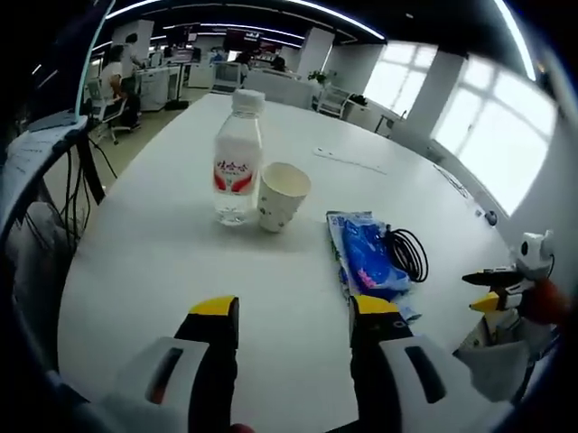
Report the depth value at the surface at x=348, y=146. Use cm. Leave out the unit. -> 66.8
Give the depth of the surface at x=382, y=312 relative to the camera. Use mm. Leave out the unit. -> 70
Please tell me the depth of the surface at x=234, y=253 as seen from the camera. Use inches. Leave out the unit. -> 9.1
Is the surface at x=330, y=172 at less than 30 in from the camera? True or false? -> True
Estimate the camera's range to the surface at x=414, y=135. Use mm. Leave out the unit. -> 1528
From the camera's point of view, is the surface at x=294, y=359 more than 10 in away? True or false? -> False
